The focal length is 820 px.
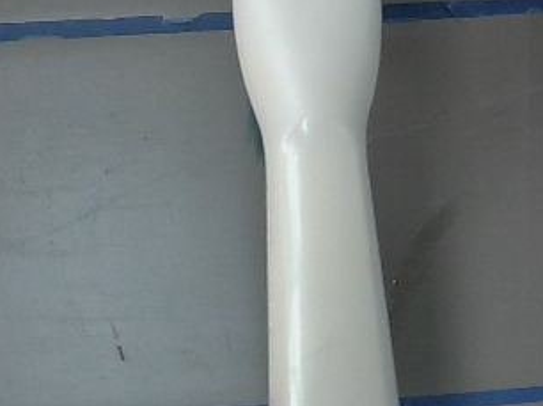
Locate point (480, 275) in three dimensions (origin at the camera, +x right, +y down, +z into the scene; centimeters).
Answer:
(12.7, 4.4, 50.2)

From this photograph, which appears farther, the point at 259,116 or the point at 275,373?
the point at 259,116

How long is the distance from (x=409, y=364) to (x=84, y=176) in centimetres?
22.7

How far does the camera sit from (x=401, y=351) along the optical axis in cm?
50.8

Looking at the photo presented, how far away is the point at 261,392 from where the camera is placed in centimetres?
50.8

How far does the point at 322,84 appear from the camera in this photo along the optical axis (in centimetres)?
16.9

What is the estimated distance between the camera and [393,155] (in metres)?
0.487

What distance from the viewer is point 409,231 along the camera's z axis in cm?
49.5

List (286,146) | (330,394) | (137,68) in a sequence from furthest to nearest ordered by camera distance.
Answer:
(137,68), (286,146), (330,394)

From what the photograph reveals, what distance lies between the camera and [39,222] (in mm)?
484

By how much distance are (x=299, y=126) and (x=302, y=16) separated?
0.082 feet

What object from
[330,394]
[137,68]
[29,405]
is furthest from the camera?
[29,405]

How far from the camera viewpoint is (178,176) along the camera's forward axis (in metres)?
0.484

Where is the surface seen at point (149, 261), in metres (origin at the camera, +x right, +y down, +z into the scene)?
(-0.072, 0.035, 0.491)

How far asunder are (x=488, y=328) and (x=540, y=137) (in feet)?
0.397

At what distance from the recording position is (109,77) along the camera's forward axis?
0.472 metres

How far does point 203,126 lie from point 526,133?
191mm

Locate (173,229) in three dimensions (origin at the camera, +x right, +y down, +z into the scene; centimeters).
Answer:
(-5.8, 1.6, 48.9)

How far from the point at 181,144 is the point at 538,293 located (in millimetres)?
235

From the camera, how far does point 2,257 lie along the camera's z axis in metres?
0.487

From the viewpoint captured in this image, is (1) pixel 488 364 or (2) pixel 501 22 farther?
(1) pixel 488 364

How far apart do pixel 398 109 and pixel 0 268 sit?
0.253 m

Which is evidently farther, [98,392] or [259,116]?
[98,392]
